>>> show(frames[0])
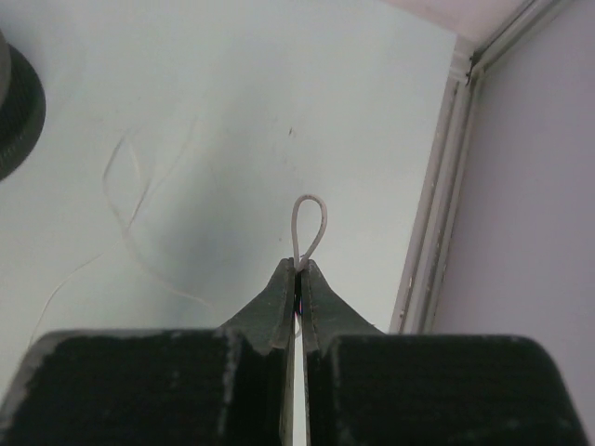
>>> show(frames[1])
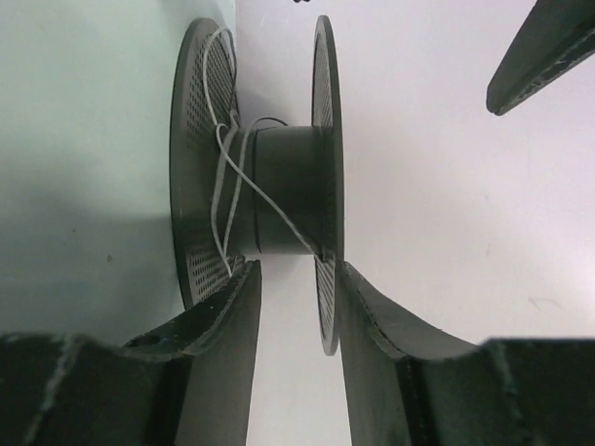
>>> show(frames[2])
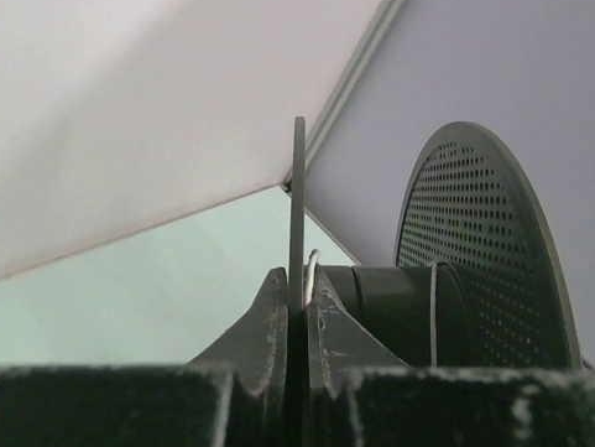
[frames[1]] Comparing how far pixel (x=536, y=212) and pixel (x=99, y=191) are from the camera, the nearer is pixel (x=99, y=191).
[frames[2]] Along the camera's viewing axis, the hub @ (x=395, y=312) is 0.17 metres out.
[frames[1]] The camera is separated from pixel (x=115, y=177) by 0.11 metres.
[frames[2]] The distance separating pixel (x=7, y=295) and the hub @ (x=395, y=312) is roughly 0.60 metres.
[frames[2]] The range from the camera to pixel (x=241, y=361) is 0.08 metres.
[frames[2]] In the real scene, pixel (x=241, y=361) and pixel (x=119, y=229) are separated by 0.71 metres, point to point.
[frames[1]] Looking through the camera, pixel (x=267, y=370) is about 0.35 metres away.
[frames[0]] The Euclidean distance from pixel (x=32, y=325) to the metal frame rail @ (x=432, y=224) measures 0.44 metres.
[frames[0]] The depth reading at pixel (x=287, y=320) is 0.09 metres.
